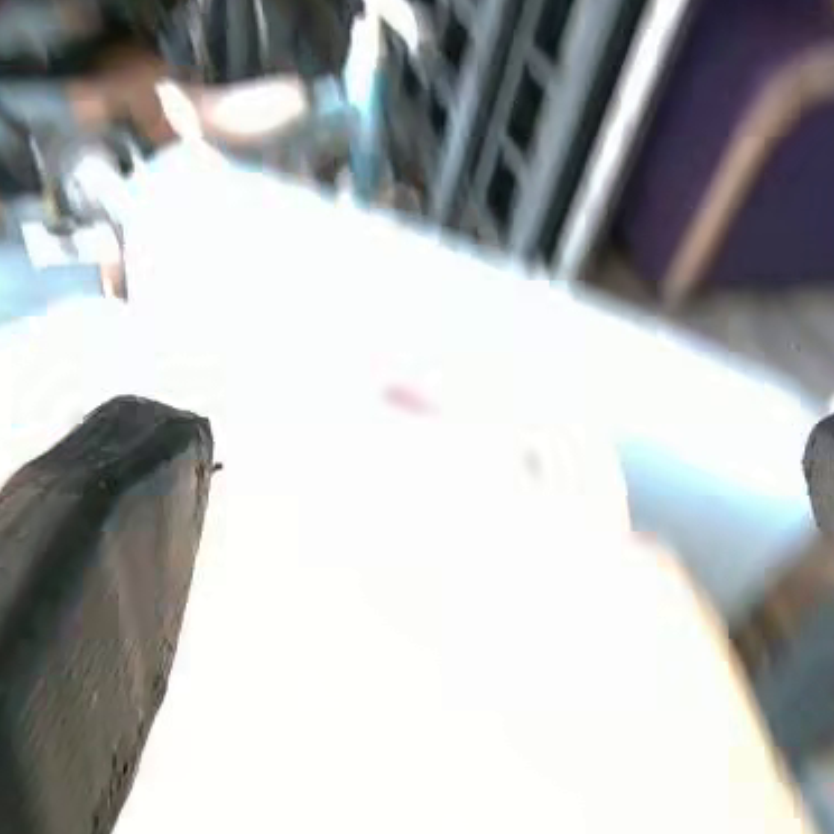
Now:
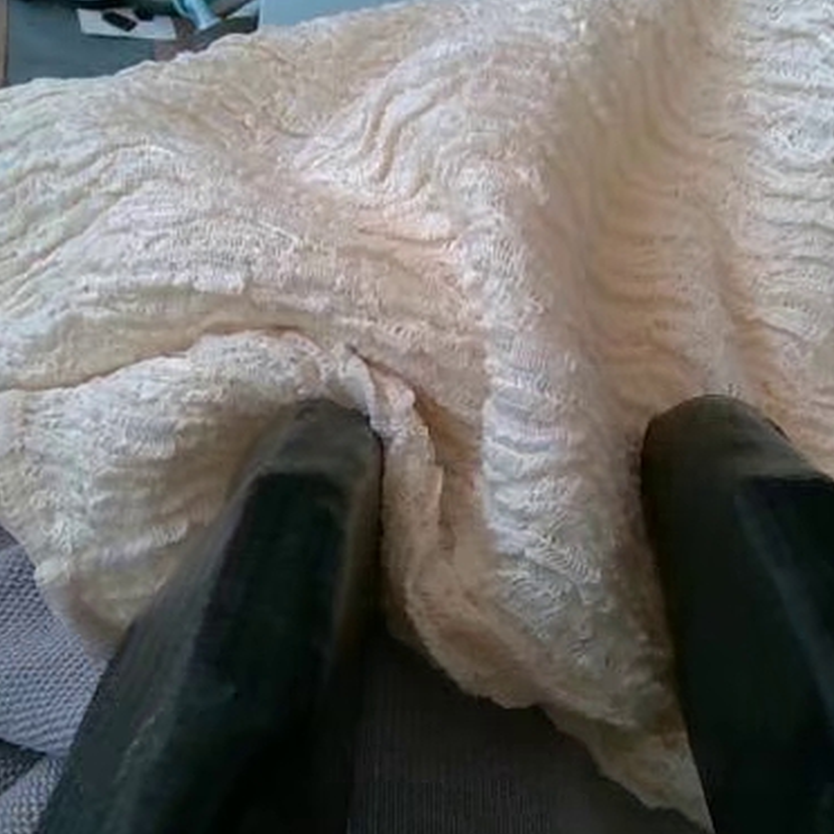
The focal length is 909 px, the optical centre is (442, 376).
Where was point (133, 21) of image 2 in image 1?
[74, 232]
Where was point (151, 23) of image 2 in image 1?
[91, 232]
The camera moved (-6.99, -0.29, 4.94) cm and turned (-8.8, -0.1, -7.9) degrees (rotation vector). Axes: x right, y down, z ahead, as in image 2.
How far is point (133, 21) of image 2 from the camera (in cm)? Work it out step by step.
Match in image 1: (74, 232)
Lens distortion: small
Without the rotation = (74, 232) rotated by (8.8, 0.1, 7.9) degrees = (95, 33)
Shift in x = 95 − 133 = -38 px
Pixels from centre = 95 − 442 = -347 px
Depth = (focal length × move right − pixels from centre × move ahead) / shift = (909 × (-6.99) − (-347) × 4.94) / (-38) = (-6353.91 − (-1714.18)) / (-38) = -4639.73 / (-38) = 122.1 cm
